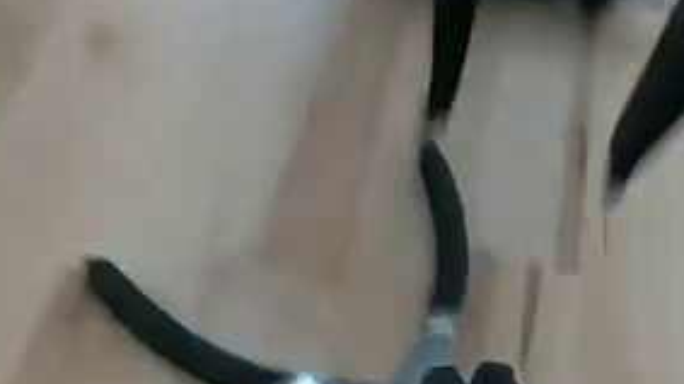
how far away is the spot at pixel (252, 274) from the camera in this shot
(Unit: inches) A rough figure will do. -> 11 inches.
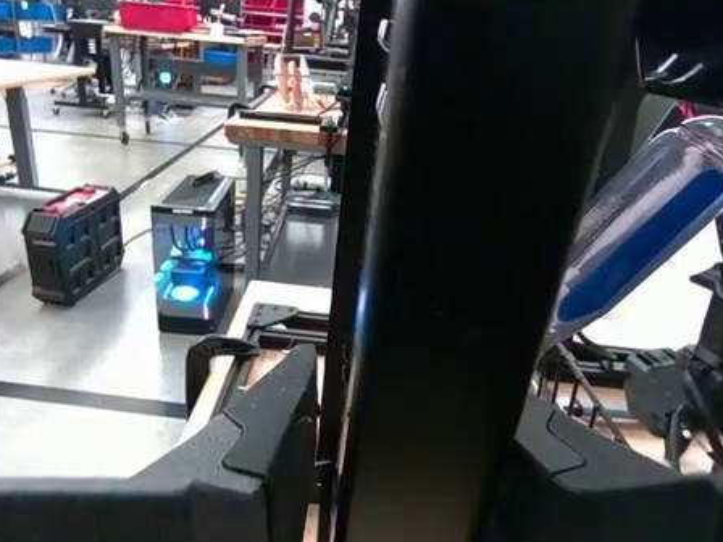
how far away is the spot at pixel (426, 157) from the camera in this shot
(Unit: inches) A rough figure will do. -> 2 inches.
